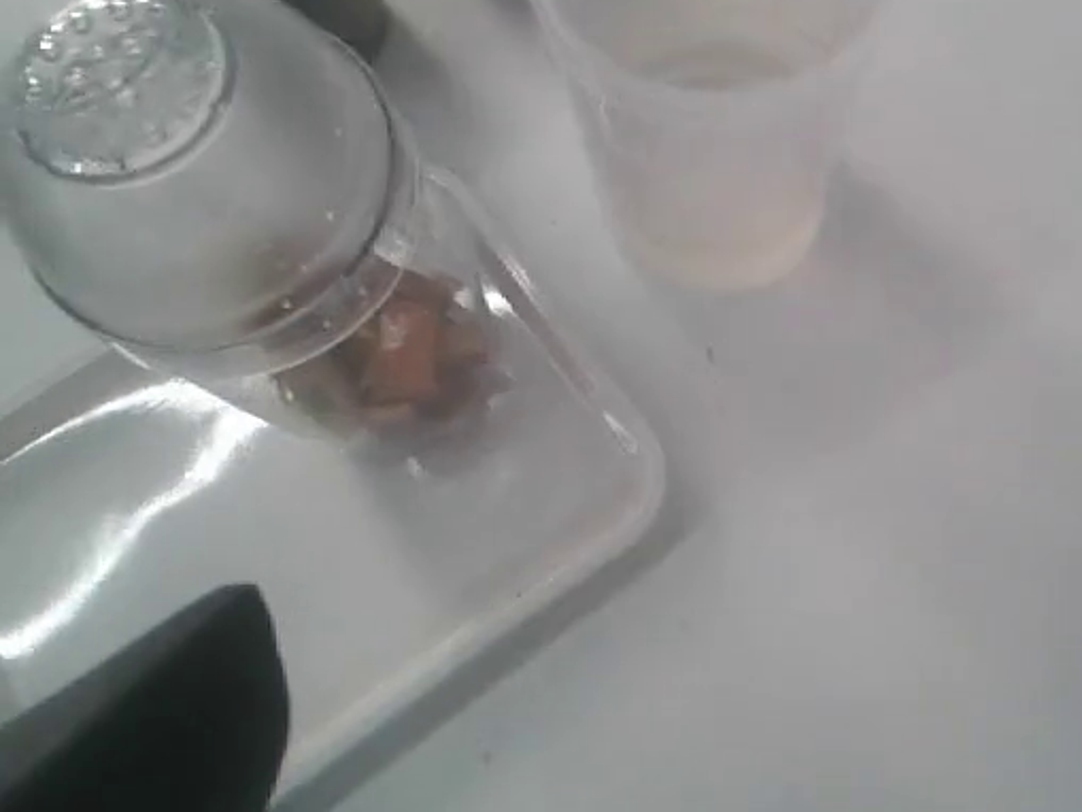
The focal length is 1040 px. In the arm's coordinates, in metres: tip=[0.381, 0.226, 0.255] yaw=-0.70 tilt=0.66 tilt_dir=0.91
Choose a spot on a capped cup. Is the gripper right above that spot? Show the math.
Capped cup: pixel (234, 211)
Where the gripper would land: (686, 711)
Error right in the image: about -0.096 m
Error up in the image: about 0.097 m
Image right, in the arm's axes = (cos(yaw), sin(yaw)) = (cos(-0.70), sin(-0.70)) = (0.765, -0.644)
Image up, in the arm's axes = (-sin(yaw), cos(yaw)) = (0.644, 0.765)
Move = error right * image right + error up * image up = -0.096 * (0.765, -0.644) + 0.097 * (0.644, 0.765) = (-0.011, 0.136) m
New position = tip + move = (0.381, 0.226) + (-0.011, 0.136) = (0.370, 0.362) m
Distance to move = sqrt((-0.011)^2 + 0.136^2) = 0.136 m
Lined up (within 0.02 m)? 0.136 >= 0.02, so no
